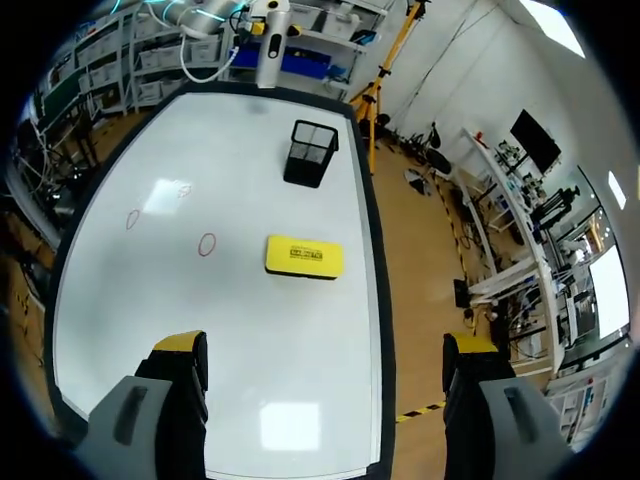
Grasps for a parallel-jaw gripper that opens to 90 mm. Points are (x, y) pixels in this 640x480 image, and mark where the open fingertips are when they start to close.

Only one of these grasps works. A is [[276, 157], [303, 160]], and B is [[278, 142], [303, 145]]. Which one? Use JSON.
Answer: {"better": "B", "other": "finger_hits_object"}

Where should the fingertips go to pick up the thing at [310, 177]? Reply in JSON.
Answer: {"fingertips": [[288, 139], [336, 152]]}

